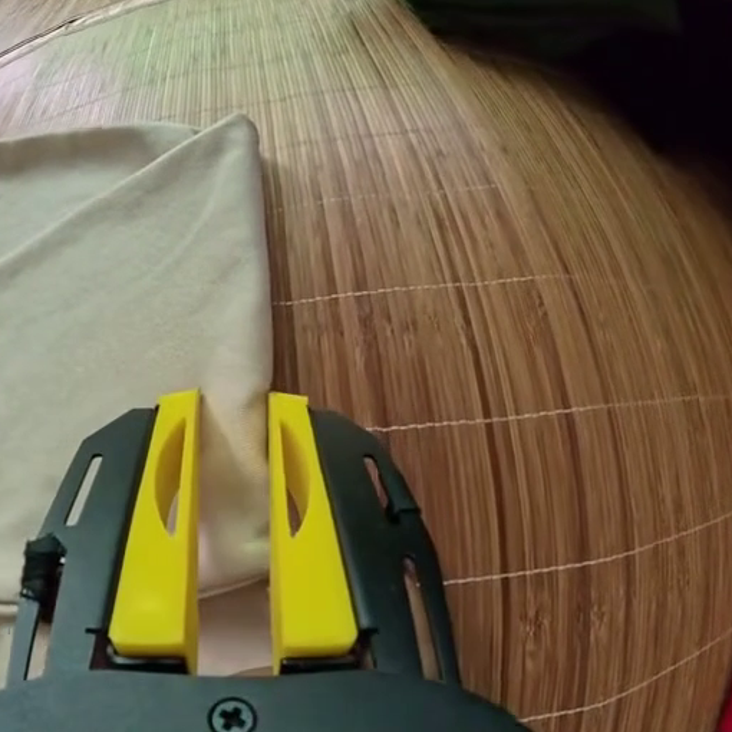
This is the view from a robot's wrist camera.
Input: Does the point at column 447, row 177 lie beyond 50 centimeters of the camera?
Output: No
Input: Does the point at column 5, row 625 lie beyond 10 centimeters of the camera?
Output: Yes
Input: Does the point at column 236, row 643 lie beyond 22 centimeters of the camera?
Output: No
